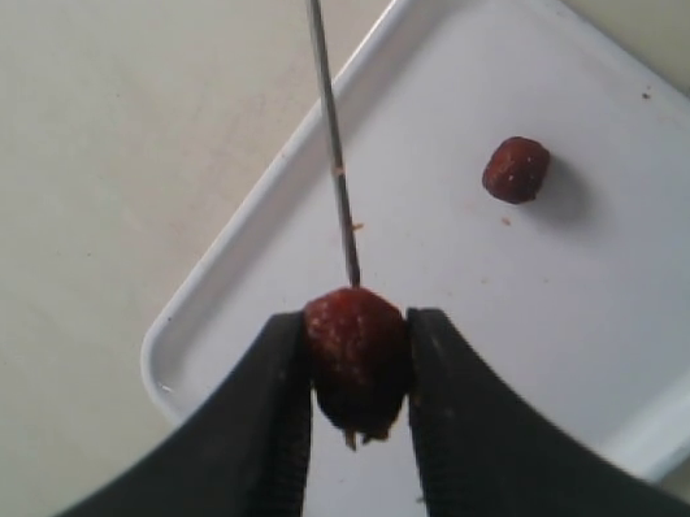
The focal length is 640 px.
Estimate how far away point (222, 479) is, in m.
0.067
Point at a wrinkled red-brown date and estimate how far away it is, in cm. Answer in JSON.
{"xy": [356, 333], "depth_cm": 11.0}
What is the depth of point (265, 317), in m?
0.300
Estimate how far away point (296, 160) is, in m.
0.278
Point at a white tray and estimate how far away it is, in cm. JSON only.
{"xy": [613, 304], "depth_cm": 24.5}
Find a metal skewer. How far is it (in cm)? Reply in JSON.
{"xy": [339, 165], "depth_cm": 27.4}
